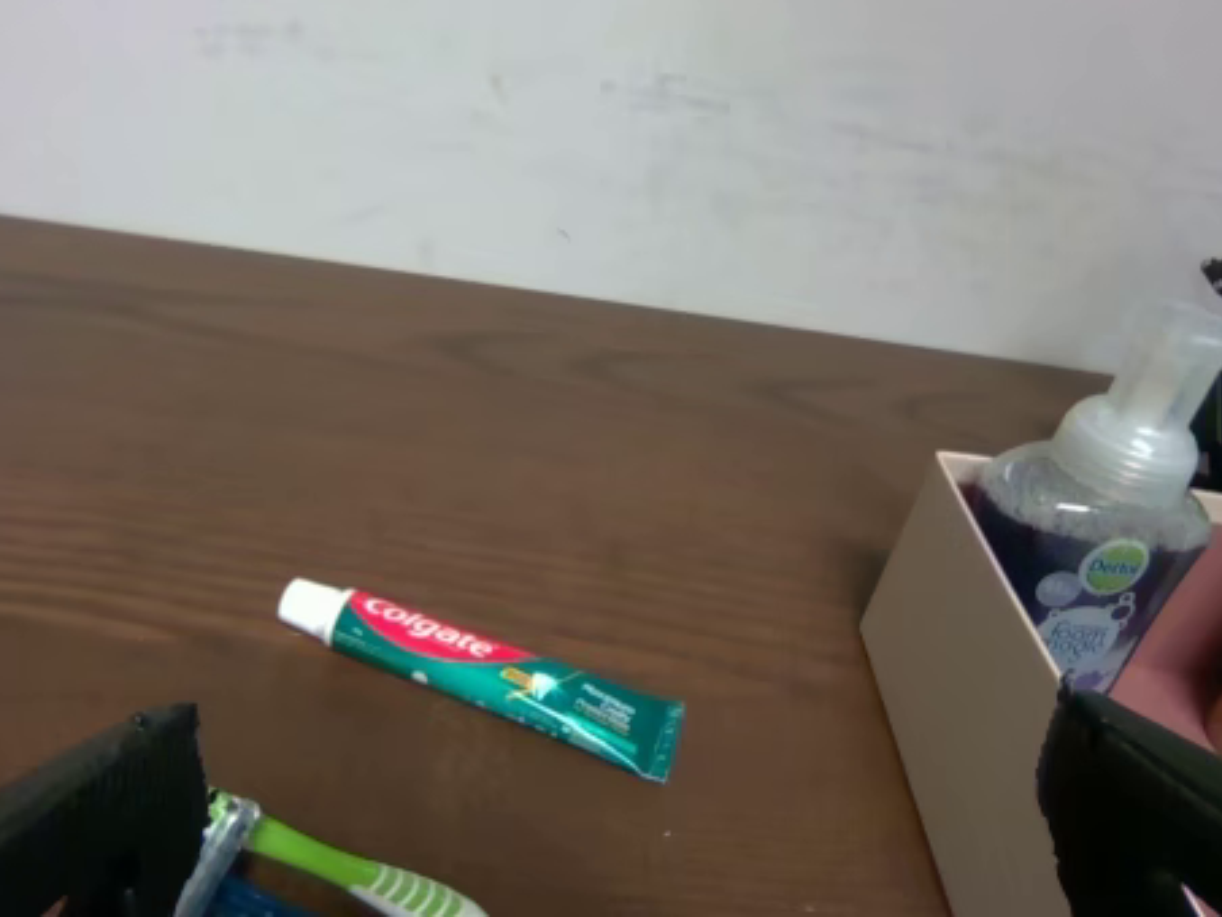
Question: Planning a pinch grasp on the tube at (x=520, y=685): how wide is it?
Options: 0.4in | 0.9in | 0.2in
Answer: 0.9in

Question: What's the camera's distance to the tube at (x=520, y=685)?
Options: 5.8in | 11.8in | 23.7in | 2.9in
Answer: 11.8in

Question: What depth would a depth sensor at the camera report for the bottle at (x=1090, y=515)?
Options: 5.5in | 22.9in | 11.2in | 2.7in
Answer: 11.2in

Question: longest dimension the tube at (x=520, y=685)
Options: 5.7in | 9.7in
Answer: 5.7in

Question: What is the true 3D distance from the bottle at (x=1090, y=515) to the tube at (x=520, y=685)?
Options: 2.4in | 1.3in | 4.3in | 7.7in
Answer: 7.7in

